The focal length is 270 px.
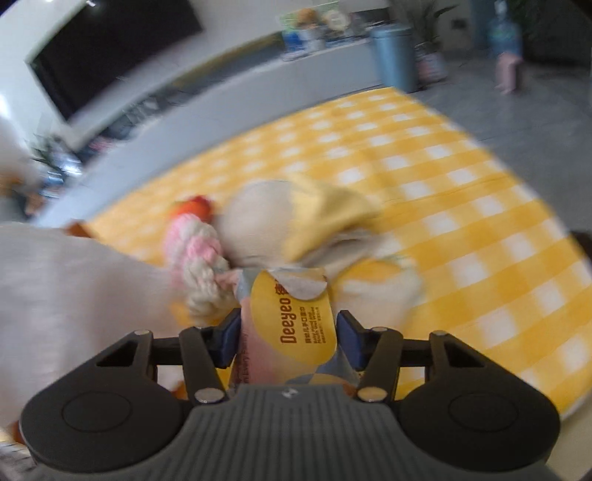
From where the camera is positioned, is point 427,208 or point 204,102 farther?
point 204,102

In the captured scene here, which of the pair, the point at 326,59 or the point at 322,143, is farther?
the point at 326,59

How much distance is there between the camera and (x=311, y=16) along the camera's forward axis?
1.18m

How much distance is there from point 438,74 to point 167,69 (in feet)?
5.33

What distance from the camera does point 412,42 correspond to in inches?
40.56

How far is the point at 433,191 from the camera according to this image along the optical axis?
255mm

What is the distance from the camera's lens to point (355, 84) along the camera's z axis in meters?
1.37

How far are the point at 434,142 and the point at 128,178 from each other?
182.9cm

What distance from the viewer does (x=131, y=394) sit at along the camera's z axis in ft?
0.17

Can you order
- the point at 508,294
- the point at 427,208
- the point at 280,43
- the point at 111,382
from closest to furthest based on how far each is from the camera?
the point at 111,382, the point at 508,294, the point at 427,208, the point at 280,43

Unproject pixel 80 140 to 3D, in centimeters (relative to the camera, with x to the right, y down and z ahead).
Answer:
(-156.0, -79.8, 147.8)

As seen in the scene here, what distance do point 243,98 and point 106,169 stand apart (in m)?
1.01

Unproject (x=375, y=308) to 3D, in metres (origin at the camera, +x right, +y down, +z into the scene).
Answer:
(0.061, 0.044, 0.196)

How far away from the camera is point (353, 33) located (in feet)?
4.08

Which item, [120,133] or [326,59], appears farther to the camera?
[120,133]

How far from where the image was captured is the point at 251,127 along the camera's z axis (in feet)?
4.94

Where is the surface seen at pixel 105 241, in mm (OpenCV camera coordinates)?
(-345, -13, 430)

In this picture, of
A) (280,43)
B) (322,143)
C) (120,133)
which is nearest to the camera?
(322,143)

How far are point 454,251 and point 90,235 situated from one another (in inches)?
16.16

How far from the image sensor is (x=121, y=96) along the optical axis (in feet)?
4.47

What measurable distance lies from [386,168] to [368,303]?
0.17 m

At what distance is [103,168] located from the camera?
1475mm

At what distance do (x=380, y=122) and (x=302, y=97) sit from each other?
4.077ft
